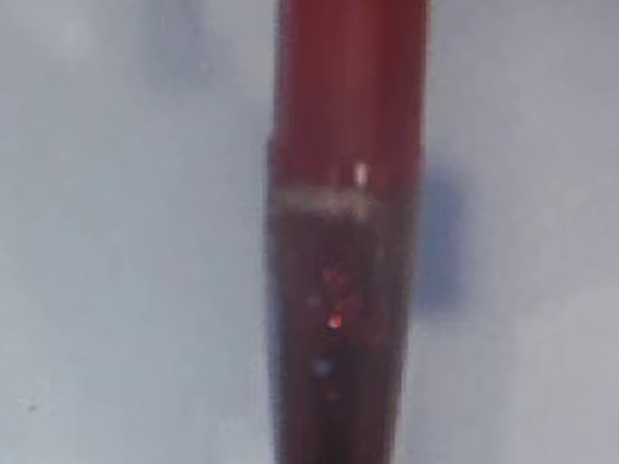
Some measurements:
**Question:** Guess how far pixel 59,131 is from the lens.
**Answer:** About 159 millimetres

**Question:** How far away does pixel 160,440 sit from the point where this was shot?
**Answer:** About 168 millimetres

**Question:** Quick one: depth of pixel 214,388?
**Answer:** About 167 millimetres

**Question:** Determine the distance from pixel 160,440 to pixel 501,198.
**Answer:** About 63 millimetres

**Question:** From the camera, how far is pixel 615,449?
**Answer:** About 172 millimetres

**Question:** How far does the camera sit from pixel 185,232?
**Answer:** About 162 millimetres

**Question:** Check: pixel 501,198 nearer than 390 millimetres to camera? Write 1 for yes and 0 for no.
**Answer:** 1

